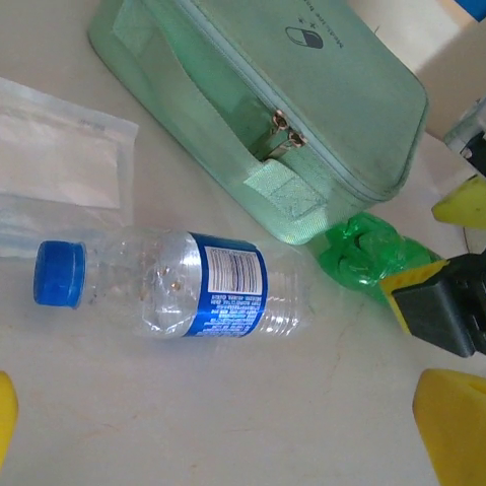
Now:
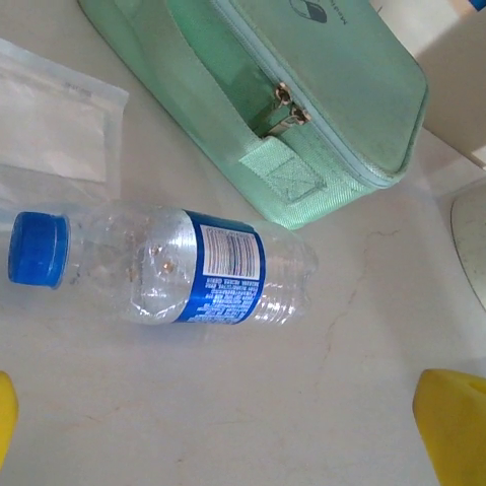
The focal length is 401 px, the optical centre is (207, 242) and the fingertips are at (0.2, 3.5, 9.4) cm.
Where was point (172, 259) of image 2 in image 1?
[179, 278]
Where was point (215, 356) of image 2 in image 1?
[226, 367]
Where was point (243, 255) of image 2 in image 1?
[245, 272]
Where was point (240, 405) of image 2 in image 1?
[251, 413]
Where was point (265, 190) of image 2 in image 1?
[269, 208]
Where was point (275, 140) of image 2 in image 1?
[275, 162]
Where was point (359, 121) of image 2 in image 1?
[355, 140]
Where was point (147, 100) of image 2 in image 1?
[156, 130]
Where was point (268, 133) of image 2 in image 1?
[268, 156]
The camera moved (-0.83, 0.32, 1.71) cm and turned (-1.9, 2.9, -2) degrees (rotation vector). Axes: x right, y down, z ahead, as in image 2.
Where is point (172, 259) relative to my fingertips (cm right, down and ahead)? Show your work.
Same point in image 1: (179, 278)
Lens distortion: small
Without the rotation = (179, 278) rotated by (1.9, -2.9, 2) degrees = (158, 263)
Disparity in x = 158 - 172 = -14 px
Pixels from centre = 158 - 207 = -49 px
Depth = (focal length * move right - pixels from centre * move ahead) / disparity = (401 * (-0.83) - (-49) * 1.71) / (-14) = (-332.83 - (-83.79)) / (-14) = -249.04 / (-14) = 17.8 cm
Right of the camera = (x - centre x) * depth / focal length = (172 - 207) * 17.8 / 401 = -1.6 cm
Down from the camera = (y - centre y) * depth / focal length = (259 - 242) * 17.8 / 401 = 0.8 cm
From the fingertips = (right, down, depth) - fingertips = (-1.6, 0.8, 17.8) - (0.2, 3.5, 9.4) = (-1.8, -2.7, 8.4) cm
Between the fingers? no
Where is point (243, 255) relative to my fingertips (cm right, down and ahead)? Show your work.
Same point in image 1: (245, 272)
Lens distortion: small
Without the rotation = (245, 272) rotated by (1.9, -2.9, 2) degrees = (224, 260)
Disparity in x = 224 - 243 = -19 px
Pixels from centre = 224 - 207 = 17 px
Depth = (focal length * move right - pixels from centre * move ahead) / disparity = (401 * (-0.83) - 17 * 1.71) / (-19) = (-332.83 - 29.07) / (-19) = -361.9 / (-19) = 19.0 cm
Right of the camera = (x - centre x) * depth / focal length = (243 - 207) * 19.0 / 401 = 1.7 cm
Down from the camera = (y - centre y) * depth / focal length = (255 - 242) * 19.0 / 401 = 0.6 cm
From the fingertips = (right, down, depth) - fingertips = (1.7, 0.6, 19.0) - (0.2, 3.5, 9.4) = (1.5, -2.9, 9.6) cm
Between the fingers? no
